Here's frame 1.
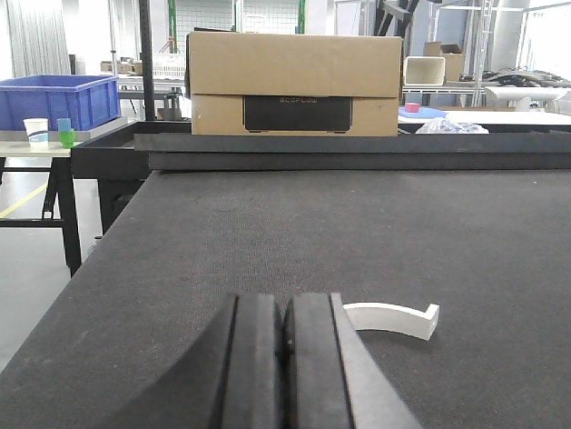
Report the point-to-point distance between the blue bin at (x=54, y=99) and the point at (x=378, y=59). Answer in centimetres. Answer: 103.1
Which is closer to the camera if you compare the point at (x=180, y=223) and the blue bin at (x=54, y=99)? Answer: point at (x=180, y=223)
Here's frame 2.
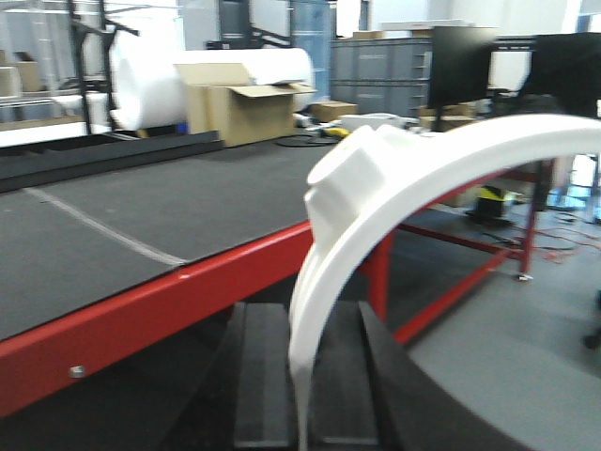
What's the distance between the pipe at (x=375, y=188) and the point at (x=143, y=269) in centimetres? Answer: 86.0
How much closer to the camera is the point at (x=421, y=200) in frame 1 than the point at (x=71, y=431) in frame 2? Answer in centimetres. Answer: 70.1
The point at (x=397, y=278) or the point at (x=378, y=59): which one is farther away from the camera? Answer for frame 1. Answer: point at (x=378, y=59)
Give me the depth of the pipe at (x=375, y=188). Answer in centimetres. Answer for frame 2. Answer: 9.9
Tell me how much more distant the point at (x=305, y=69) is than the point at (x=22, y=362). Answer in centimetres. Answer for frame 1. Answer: 57.0
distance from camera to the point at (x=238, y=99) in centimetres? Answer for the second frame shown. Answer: 179.2
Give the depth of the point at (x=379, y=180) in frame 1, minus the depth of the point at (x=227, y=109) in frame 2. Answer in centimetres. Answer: -85.4
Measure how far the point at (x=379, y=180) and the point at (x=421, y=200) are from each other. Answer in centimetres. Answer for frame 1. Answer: 14.0
